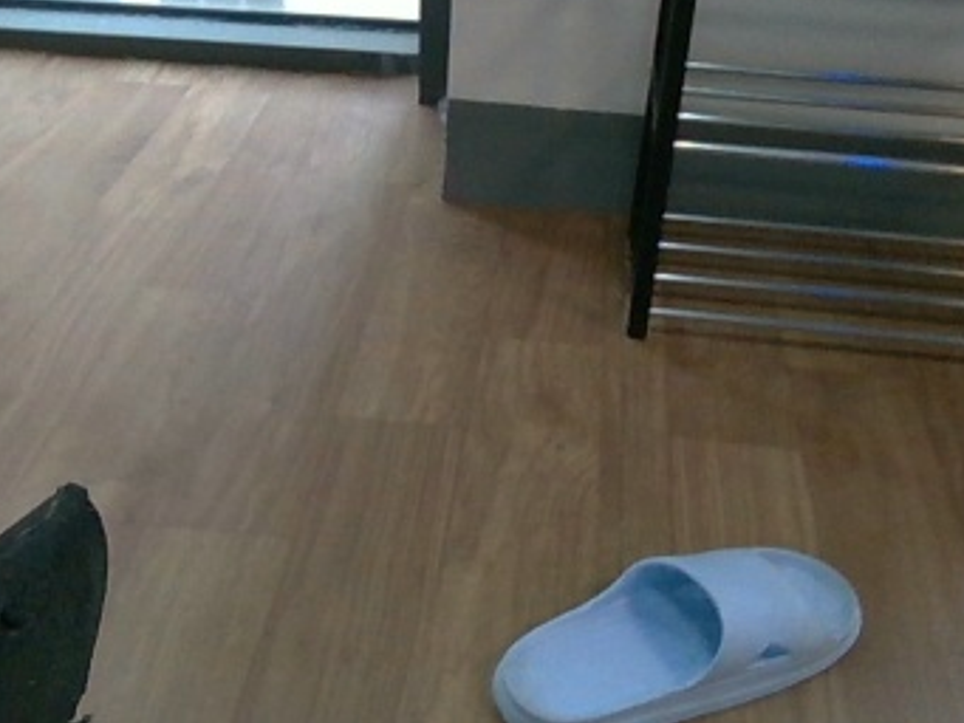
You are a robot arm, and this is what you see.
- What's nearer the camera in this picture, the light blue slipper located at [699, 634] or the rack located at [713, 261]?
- That would be the light blue slipper.
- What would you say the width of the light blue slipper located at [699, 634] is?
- My estimate is 10.0 cm.
